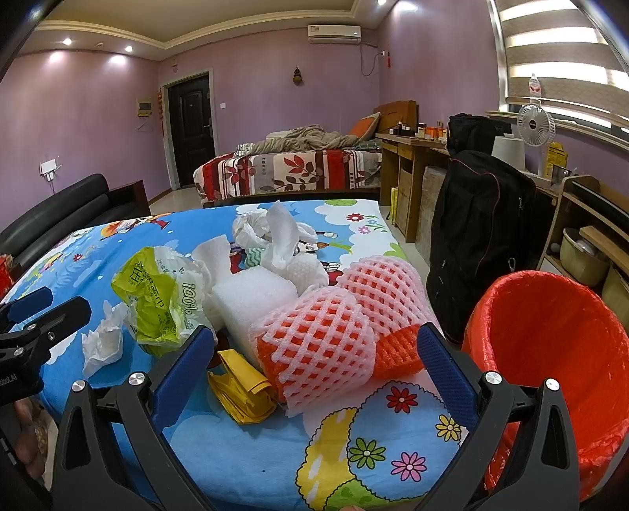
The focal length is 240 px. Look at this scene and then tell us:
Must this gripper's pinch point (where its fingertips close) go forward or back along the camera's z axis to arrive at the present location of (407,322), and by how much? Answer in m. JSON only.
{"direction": "forward", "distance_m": 0.028}

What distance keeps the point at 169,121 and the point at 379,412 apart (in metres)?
4.74

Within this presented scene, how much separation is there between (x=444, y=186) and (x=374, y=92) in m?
3.05

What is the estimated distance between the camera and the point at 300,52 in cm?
263.1

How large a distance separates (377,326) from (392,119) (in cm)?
279.0

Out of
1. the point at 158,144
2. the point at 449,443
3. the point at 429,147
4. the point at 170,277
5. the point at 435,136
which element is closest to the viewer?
the point at 449,443

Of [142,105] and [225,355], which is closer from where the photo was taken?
[225,355]

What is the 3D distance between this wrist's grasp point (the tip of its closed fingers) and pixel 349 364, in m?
0.03

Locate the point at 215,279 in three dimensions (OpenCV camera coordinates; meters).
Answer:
(-0.091, 0.018, 0.204)

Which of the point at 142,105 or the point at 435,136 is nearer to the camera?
the point at 435,136

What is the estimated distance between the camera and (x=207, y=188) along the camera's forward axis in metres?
2.22

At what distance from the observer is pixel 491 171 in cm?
57.5

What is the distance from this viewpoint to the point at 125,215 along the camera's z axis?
1.78 m

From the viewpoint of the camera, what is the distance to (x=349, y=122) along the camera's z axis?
10.464 ft

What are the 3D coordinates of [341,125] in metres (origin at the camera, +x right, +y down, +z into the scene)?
(0.370, -2.008, 3.218)

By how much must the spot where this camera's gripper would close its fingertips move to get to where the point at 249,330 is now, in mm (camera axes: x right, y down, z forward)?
(-45, 10, 21)

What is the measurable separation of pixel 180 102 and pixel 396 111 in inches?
137.58

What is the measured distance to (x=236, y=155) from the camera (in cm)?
229.7

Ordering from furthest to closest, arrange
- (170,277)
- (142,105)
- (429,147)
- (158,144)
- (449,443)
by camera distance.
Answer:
(158,144) → (142,105) → (429,147) → (170,277) → (449,443)

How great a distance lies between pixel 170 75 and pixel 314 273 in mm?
4671

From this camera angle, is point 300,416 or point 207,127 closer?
point 300,416

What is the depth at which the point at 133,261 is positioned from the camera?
0.530 ft

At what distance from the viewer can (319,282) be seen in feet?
0.84

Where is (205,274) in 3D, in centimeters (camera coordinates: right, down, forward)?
(-10.0, 1.4, 20.2)

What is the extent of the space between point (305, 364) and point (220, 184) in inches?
95.52

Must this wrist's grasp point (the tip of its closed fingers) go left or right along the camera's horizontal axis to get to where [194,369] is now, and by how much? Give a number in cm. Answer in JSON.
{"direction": "left", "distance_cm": 5.3}

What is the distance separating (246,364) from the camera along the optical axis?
0.16 meters
